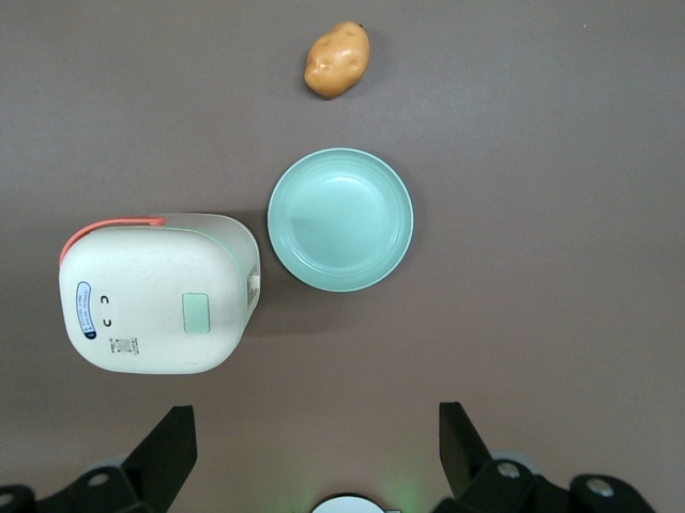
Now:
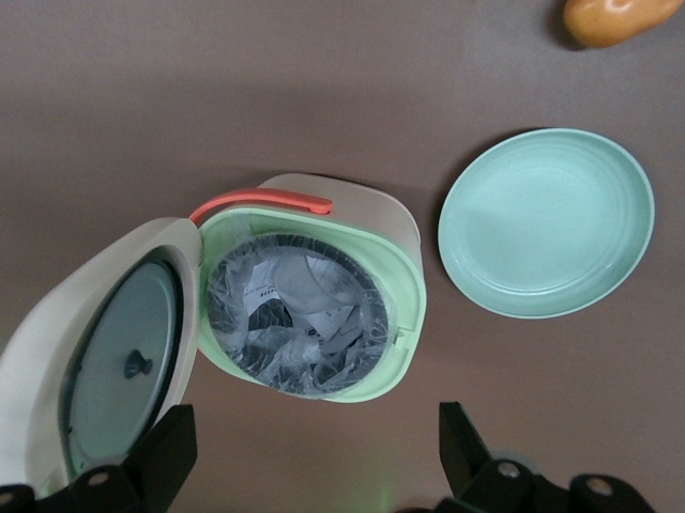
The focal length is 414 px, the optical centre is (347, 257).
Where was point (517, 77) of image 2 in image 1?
[296, 122]
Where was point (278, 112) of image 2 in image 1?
[138, 173]
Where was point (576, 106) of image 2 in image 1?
[340, 134]
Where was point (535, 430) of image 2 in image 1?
[400, 389]
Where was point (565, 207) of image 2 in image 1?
[356, 203]
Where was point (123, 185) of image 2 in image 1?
[24, 250]
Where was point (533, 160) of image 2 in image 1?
[323, 174]
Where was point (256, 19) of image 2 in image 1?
[110, 112]
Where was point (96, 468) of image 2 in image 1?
on the gripper
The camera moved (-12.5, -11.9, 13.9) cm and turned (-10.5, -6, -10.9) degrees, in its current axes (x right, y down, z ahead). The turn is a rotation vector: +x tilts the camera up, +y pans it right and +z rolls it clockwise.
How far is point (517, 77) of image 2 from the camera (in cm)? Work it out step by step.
In image 1: (296, 122)
Lens distortion: small
With the camera's turn undone = (296, 122) rotated by (10.5, 6, 10.9) degrees = (373, 29)
Parallax in x = 373 - 517 = -144 px
Pixels from centre = 373 - 347 = 26 px
Depth = (focal length · move right - pixels from centre · move ahead) / parallax = (414 · (-12.5) - 26 · 13.9) / (-144) = (-5175 - 361.4) / (-144) = -5536.4 / (-144) = 38.4 cm
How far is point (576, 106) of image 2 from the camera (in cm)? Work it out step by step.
In image 1: (340, 134)
Lens distortion: small
With the camera's turn undone = (340, 134) rotated by (10.5, 6, 10.9) degrees = (417, 50)
Parallax in x = 417 - 576 = -159 px
Pixels from centre = 417 - 347 = 70 px
Depth = (focal length · move right - pixels from centre · move ahead) / parallax = (414 · (-12.5) - 70 · 13.9) / (-159) = (-5175 - 973) / (-159) = -6148 / (-159) = 38.7 cm
